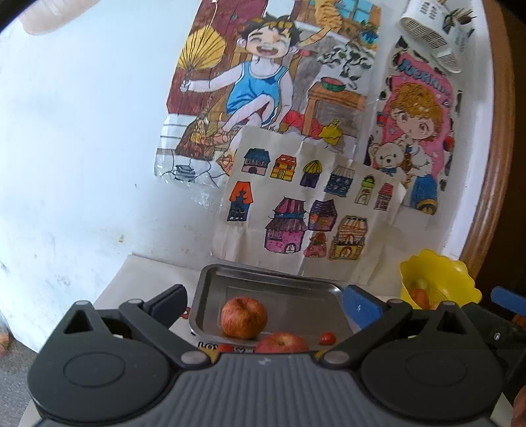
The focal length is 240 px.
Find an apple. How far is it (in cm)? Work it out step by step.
Position in the image: (243, 316)
Edge pixels: (220, 318), (267, 318)
Apparent size = 267 - 220 = 47 px
Real size ≈ 6.6 cm
Distance = focal length × real size / apparent size = 240 × 6.6 / 47 = 33.7 cm
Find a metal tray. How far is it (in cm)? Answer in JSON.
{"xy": [304, 307], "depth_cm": 45.3}
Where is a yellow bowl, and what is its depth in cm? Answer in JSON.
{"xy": [448, 279], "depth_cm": 48.9}
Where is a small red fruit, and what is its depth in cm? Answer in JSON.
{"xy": [327, 338], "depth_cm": 35.2}
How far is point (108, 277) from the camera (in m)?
0.482
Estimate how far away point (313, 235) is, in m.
0.483
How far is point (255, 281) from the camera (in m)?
0.495
